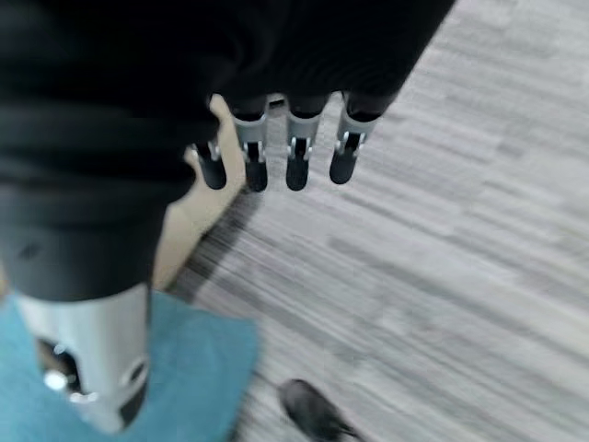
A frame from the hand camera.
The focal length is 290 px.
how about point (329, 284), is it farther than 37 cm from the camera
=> yes
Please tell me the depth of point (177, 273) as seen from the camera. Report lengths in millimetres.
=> 667 mm
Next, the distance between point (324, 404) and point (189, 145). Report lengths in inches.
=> 22.9 in
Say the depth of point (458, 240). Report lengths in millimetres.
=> 638 mm
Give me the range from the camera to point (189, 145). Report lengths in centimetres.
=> 6.6 cm
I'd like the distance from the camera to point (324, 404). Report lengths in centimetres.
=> 53.3 cm
